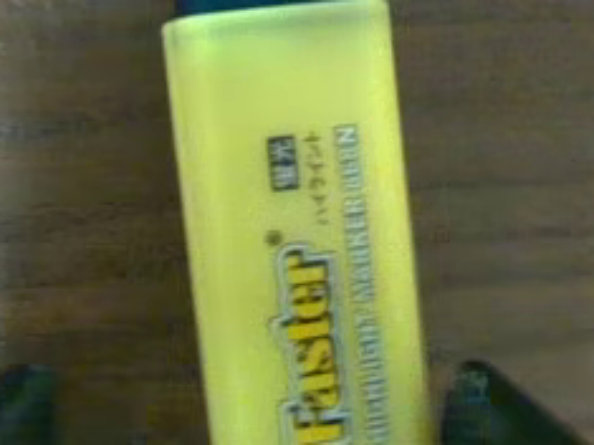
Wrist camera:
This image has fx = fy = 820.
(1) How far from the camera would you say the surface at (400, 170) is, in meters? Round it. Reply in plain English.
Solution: The depth of the surface at (400, 170) is 0.09 m.
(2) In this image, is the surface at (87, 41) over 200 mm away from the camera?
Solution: no
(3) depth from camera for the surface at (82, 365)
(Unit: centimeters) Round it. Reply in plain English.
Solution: The range from the camera to the surface at (82, 365) is 10 cm.
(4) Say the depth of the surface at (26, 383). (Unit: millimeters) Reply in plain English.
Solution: From the viewpoint of this photo, the surface at (26, 383) is 87 mm away.
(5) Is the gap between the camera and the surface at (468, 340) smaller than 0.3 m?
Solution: yes
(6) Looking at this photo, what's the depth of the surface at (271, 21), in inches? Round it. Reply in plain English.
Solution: The estimated depth of the surface at (271, 21) from the camera is 3 in.
